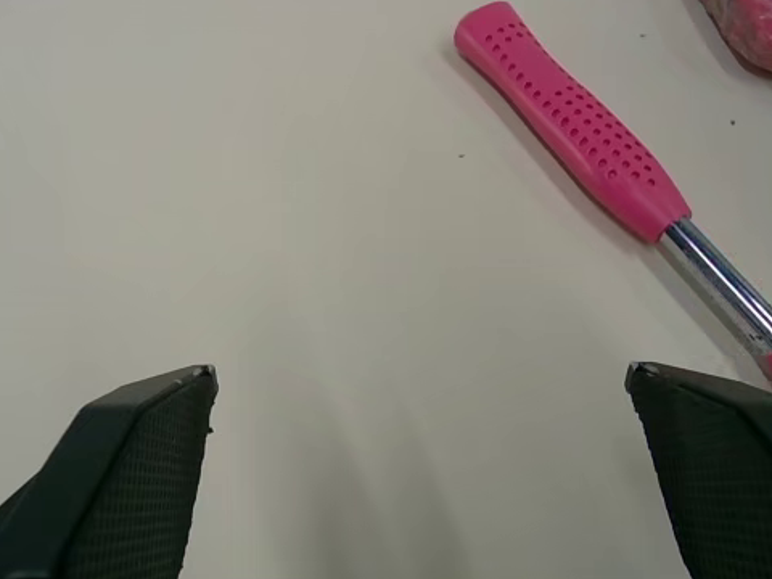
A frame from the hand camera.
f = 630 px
What's the depth to the pink hammer handle near column 618, row 169?
A. 55.6 cm B. 11.3 cm C. 32.7 cm D. 19.2 cm
Answer: D
With the gripper opened to 5 cm, will the pink hammer handle near column 618, row 169 fit between the fingers?
A. No B. Yes
Answer: B
